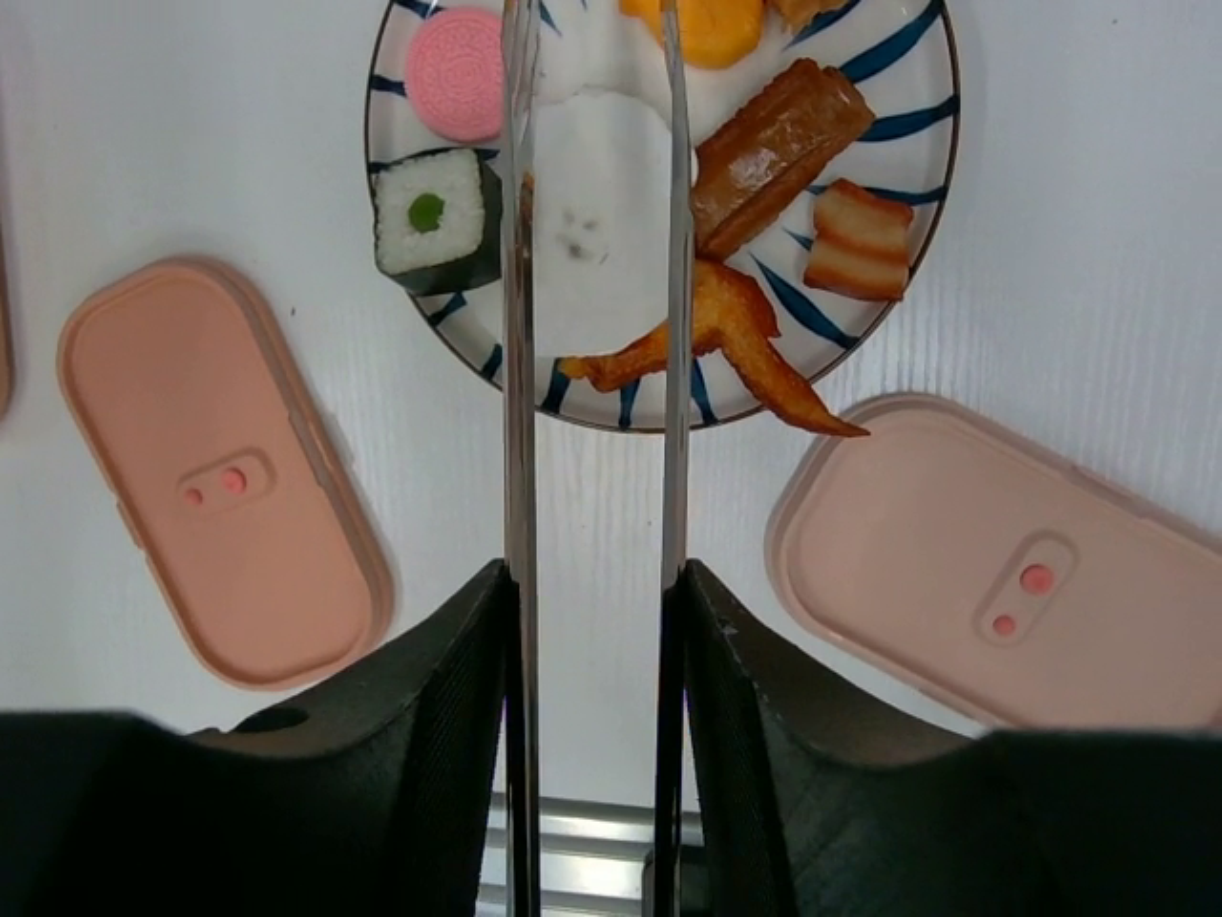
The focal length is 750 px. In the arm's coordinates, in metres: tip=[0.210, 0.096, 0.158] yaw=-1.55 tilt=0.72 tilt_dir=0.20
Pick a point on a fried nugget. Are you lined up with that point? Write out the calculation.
Fried nugget: at (732, 314)
Spot straight below the gripper: (656, 456)
Gap right in the image ≈ 0.027 m
Gap up in the image ≈ 0.053 m
Image right, in the arm's axes = (cos(yaw), sin(yaw)) = (cos(-1.55), sin(-1.55)) = (0.021, -1.000)
Image up, in the arm's axes = (-sin(yaw), cos(yaw)) = (1.000, 0.021)
Move = gap right * image right + gap up * image up = 0.027 * (0.021, -1.000) + 0.053 * (1.000, 0.021) = (0.054, -0.026) m
New position = tip + move = (0.210, 0.096) + (0.054, -0.026) = (0.264, 0.070) m
Length of the move = sqrt(0.054^2 + (-0.026)^2) = 0.060 m
Lined up (within 0.02 m)? 0.060 >= 0.02, so no
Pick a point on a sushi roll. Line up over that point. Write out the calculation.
Sushi roll: at (440, 195)
Spot straight below the gripper: (656, 456)
Gap right in the image ≈ -0.070 m
Gap up in the image ≈ 0.091 m
Image right, in the arm's axes = (cos(yaw), sin(yaw)) = (cos(-1.55), sin(-1.55)) = (0.021, -1.000)
Image up, in the arm's axes = (-sin(yaw), cos(yaw)) = (1.000, 0.021)
Move = gap right * image right + gap up * image up = -0.070 * (0.021, -1.000) + 0.091 * (1.000, 0.021) = (0.090, 0.072) m
New position = tip + move = (0.210, 0.096) + (0.090, 0.072) = (0.300, 0.168) m
Length of the move = sqrt(0.090^2 + 0.072^2) = 0.115 m
Lined up already (within 0.02 m)? 0.115 >= 0.02, so no
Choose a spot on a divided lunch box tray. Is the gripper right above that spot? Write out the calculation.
Divided lunch box tray: at (1024, 591)
Spot straight below the gripper: (656, 456)
Gap right in the image ≈ 0.140 m
Gap up in the image ≈ -0.047 m
Image right, in the arm's axes = (cos(yaw), sin(yaw)) = (cos(-1.55), sin(-1.55)) = (0.021, -1.000)
Image up, in the arm's axes = (-sin(yaw), cos(yaw)) = (1.000, 0.021)
Move = gap right * image right + gap up * image up = 0.140 * (0.021, -1.000) + (-0.047) * (1.000, 0.021) = (-0.044, -0.141) m
New position = tip + move = (0.210, 0.096) + (-0.044, -0.141) = (0.166, -0.045) m
Length of the move = sqrt((-0.044)^2 + (-0.141)^2) = 0.148 m
Lined up (within 0.02 m)? 0.148 >= 0.02, so no
